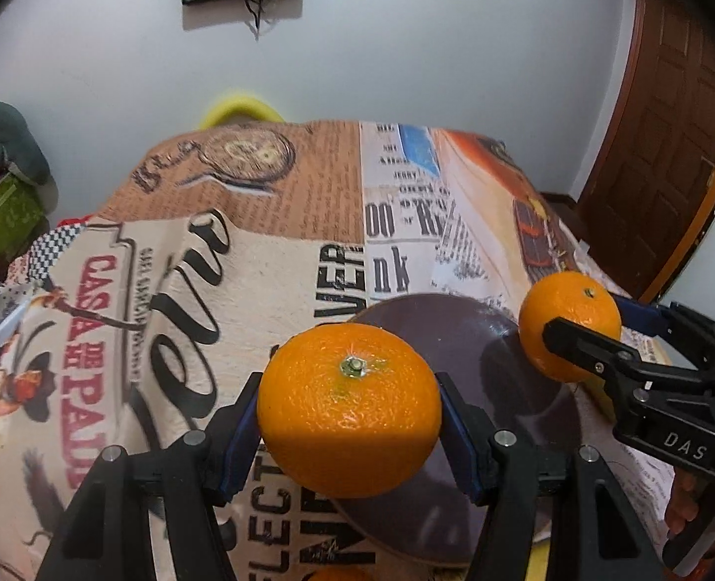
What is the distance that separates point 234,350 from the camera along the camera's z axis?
20.2 centimetres

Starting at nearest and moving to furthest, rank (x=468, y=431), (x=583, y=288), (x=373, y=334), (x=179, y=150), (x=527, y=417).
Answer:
(x=468, y=431) < (x=373, y=334) < (x=583, y=288) < (x=527, y=417) < (x=179, y=150)

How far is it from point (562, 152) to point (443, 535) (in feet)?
6.850

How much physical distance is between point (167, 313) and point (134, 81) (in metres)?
1.116

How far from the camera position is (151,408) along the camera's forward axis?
14.5 centimetres

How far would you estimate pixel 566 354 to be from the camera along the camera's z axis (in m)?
0.119

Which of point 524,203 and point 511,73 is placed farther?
point 511,73

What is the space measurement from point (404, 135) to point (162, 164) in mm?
352

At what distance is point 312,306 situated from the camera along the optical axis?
24.0 centimetres

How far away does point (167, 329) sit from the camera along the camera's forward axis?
17.8 centimetres

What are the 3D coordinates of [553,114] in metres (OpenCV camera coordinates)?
(1.105, -0.996, 1.241)

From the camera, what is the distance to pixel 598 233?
1573 millimetres

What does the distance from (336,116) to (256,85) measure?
0.341 m

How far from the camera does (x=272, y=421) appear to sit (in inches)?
3.24

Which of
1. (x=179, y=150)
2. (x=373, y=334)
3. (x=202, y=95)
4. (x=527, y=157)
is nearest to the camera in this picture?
(x=373, y=334)

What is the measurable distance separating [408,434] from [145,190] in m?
0.365

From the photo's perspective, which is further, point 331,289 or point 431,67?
point 431,67

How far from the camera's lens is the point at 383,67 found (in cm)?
94.3

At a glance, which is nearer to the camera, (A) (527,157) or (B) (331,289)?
(B) (331,289)

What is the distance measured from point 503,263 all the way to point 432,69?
44.56 inches

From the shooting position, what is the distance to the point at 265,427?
84mm

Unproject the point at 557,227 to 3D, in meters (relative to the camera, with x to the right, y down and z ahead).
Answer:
(0.296, -0.096, 0.376)

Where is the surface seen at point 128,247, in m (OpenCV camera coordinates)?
(-0.225, -0.044, 0.237)
